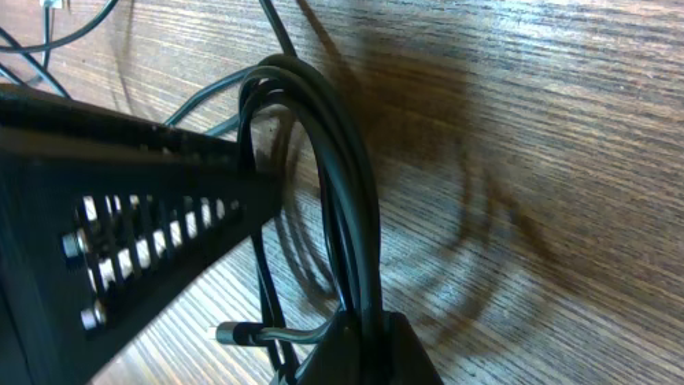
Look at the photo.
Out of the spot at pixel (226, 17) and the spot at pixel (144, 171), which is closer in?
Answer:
The spot at pixel (144, 171)
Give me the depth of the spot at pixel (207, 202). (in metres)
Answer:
Roughly 0.138 m
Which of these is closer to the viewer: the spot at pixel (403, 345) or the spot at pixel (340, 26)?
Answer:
The spot at pixel (403, 345)
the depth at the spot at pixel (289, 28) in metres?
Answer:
Roughly 0.154 m
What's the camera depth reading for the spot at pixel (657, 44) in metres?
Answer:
Roughly 0.080 m
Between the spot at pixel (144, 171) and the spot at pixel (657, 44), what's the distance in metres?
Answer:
Roughly 0.118 m
